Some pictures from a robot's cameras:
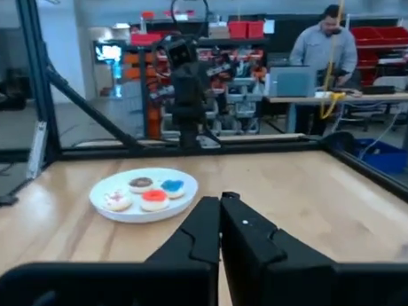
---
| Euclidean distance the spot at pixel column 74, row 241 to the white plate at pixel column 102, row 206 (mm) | 80 |
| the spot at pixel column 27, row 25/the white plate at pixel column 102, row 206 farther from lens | spot at pixel column 27, row 25 |
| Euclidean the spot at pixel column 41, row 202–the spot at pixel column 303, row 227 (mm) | 425 |
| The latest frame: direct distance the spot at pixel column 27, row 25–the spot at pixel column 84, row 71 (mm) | 3888 |
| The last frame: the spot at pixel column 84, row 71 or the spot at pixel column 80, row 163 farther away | spot at pixel column 84, row 71 |
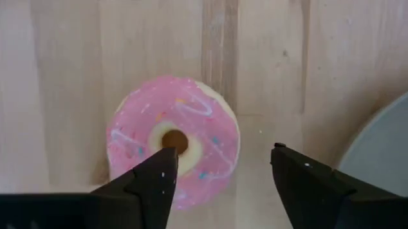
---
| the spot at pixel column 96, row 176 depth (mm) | 166 |
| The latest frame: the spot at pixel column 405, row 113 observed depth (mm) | 146 |
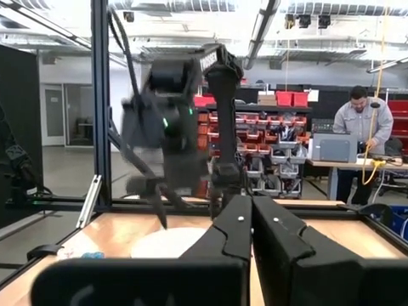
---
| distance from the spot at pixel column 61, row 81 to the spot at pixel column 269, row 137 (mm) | 4309 |
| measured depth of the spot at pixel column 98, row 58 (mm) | 763 |
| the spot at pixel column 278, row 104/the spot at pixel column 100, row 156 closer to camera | spot at pixel column 100, row 156 |
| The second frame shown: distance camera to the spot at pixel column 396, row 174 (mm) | 151 |
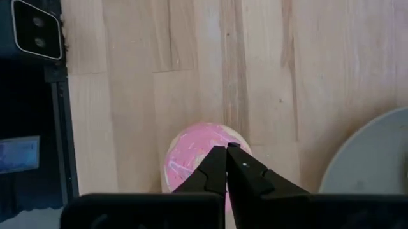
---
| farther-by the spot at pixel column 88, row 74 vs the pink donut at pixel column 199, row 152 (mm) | 35 |
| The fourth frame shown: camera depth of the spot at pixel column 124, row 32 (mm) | 228 |
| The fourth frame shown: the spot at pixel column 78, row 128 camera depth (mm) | 237 |
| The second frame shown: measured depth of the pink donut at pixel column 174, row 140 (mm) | 141 |
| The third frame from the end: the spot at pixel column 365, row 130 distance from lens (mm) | 143 |
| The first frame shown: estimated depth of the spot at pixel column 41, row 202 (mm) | 469 |
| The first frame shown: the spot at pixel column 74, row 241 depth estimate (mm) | 379 |
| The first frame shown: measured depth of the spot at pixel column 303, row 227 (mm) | 425 |
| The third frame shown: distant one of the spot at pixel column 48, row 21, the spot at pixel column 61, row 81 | spot at pixel column 61, row 81 |
